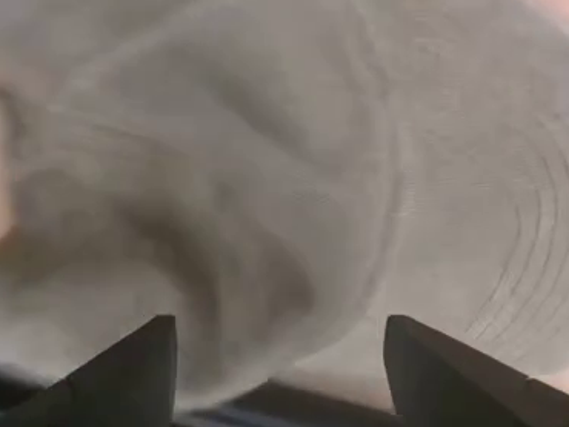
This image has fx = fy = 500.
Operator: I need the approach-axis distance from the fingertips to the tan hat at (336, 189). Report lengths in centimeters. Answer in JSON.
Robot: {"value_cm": 5.5}
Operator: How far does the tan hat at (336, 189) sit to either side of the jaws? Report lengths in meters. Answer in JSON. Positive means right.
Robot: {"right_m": 0.019}
